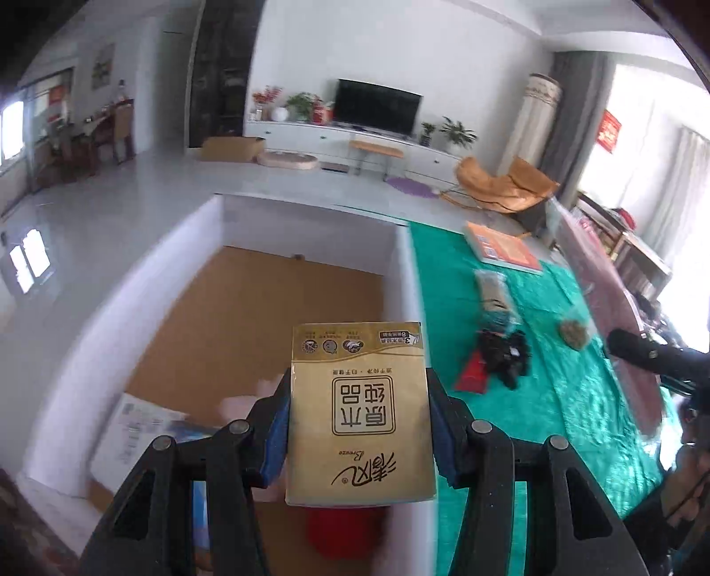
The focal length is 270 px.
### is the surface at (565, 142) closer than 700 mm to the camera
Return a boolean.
false

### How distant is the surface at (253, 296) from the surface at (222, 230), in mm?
138 mm

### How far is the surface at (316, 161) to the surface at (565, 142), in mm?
2501 mm

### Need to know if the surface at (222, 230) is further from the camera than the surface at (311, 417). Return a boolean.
true

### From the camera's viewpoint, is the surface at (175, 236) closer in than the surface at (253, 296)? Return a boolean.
true

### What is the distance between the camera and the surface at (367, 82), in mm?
2065 mm

